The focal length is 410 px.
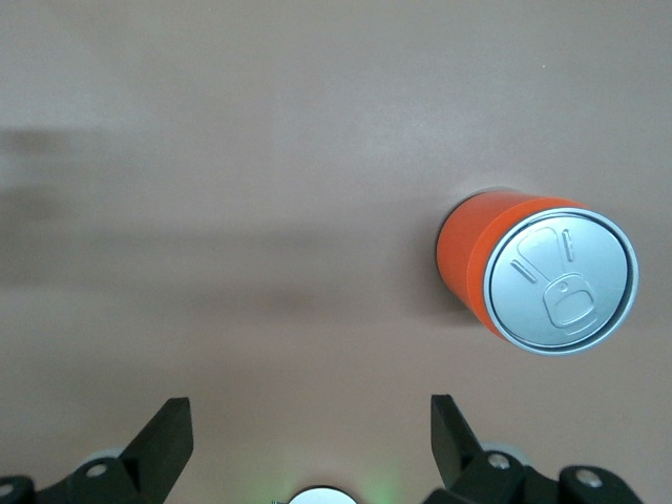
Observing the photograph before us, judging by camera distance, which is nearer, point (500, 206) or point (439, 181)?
point (500, 206)

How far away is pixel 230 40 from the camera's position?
579mm

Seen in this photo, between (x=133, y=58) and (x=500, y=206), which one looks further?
(x=133, y=58)

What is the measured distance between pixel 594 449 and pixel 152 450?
798 mm

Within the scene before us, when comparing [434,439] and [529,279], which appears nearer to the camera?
[434,439]

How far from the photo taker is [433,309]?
64.8 cm

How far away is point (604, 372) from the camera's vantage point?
65.9 centimetres

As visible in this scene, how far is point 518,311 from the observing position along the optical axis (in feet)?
1.454

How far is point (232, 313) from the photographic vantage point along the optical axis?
0.660 m

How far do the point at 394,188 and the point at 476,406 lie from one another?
39.0 cm

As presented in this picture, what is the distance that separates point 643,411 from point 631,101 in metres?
0.497

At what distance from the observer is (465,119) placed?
0.591 m

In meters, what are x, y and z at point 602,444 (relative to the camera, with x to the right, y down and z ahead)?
(0.448, 0.325, 0.684)

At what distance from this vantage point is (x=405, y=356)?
0.665m

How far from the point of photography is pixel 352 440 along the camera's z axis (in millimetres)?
698

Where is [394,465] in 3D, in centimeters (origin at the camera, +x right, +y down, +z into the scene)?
(9.7, 37.0, 70.5)

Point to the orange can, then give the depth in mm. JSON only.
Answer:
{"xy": [525, 277], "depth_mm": 436}

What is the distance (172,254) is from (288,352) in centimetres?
24.3
